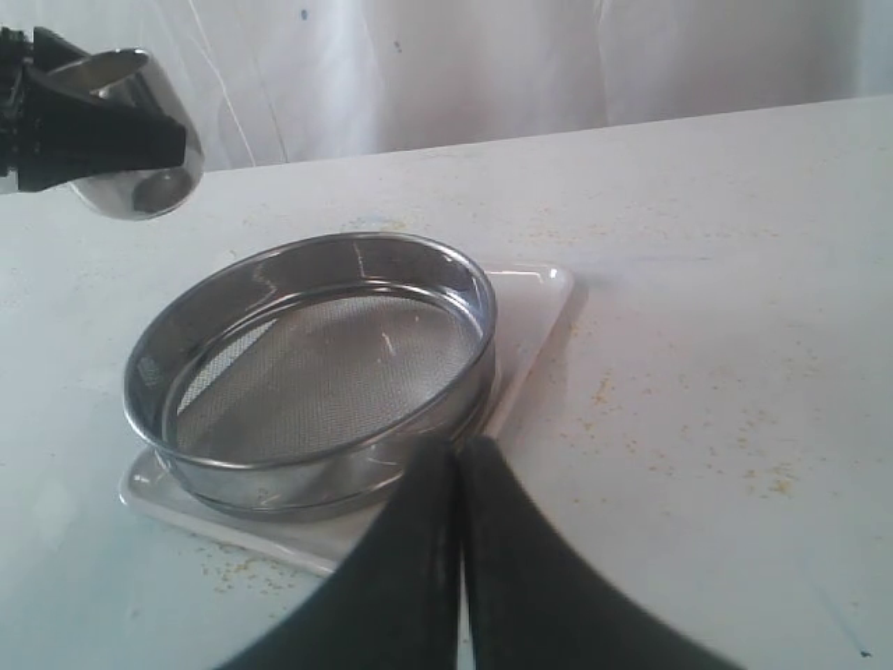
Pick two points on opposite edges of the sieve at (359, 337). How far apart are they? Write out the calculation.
Actual size ≈ 19.6 cm
Opposite edges: (173, 473), (469, 259)
Size in the image = √((469 − 173)² + (473 − 259)²) = 365 px
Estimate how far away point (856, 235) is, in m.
0.454
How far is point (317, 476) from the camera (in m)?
0.308
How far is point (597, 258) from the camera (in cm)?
48.9
